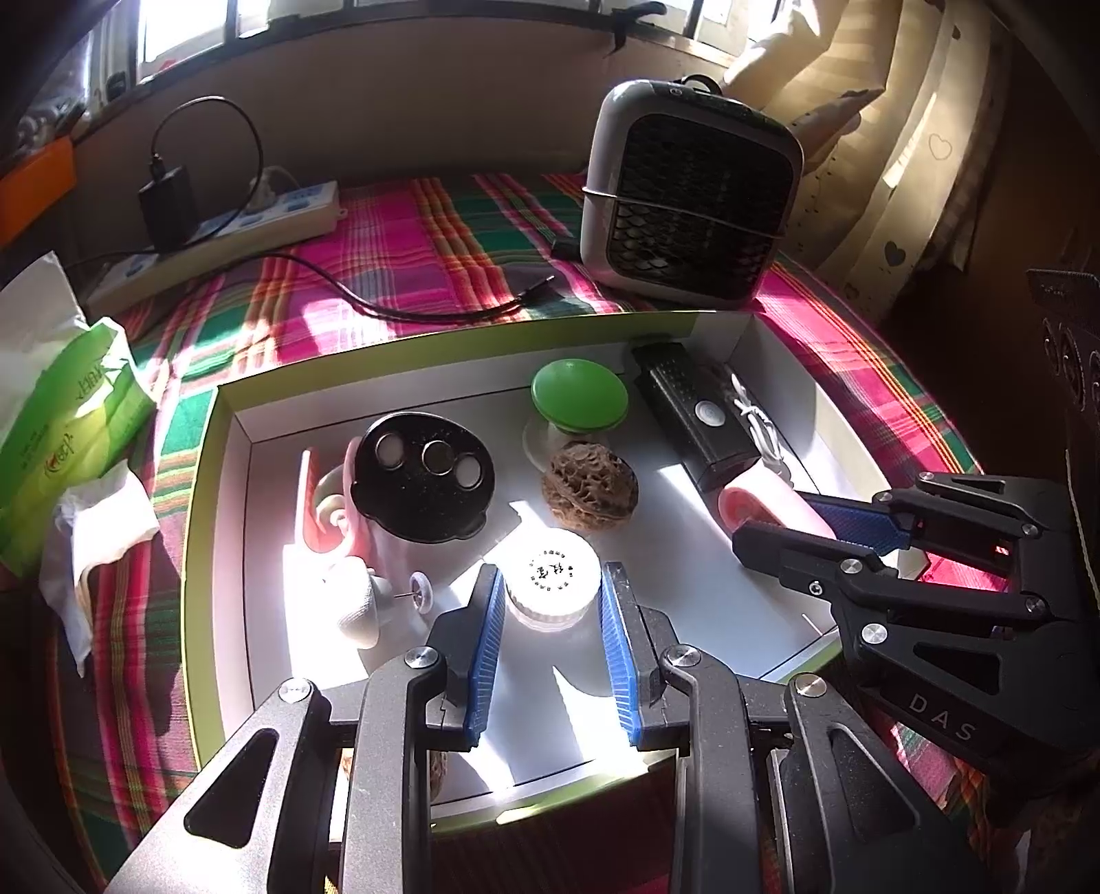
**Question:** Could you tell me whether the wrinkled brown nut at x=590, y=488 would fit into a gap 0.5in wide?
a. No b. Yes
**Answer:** a. No

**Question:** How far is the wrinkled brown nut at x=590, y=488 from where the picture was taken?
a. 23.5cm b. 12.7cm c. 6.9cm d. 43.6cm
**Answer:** b. 12.7cm

